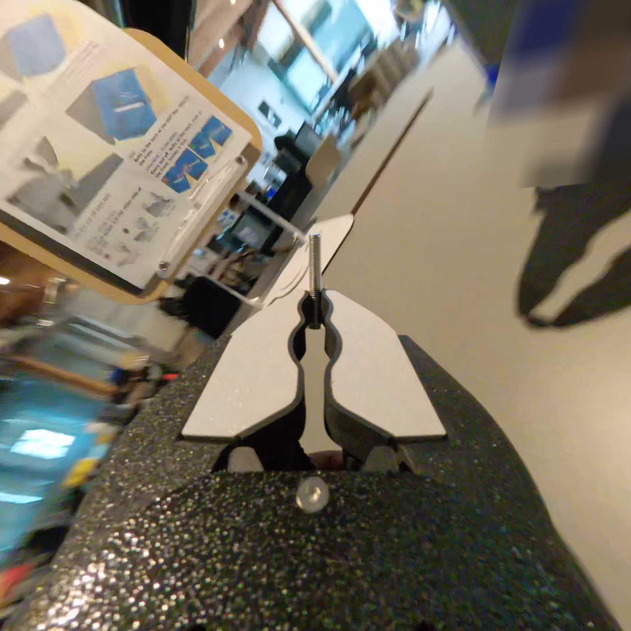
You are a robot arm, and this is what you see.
<question>i need the depth for the spot at pixel column 139, row 277
Give it in metres.</question>
<answer>0.37 m</answer>
<question>the depth at the spot at pixel column 567, row 482 (metres)?</question>
<answer>0.10 m</answer>
<question>What's nearer the camera in this picture, the spot at pixel column 263, row 235 or the spot at pixel column 147, row 206?</question>
<answer>The spot at pixel column 147, row 206</answer>
<question>Distance from camera: which is greater, the spot at pixel column 596, row 474 or the spot at pixel column 185, row 13?</question>
<answer>The spot at pixel column 185, row 13</answer>
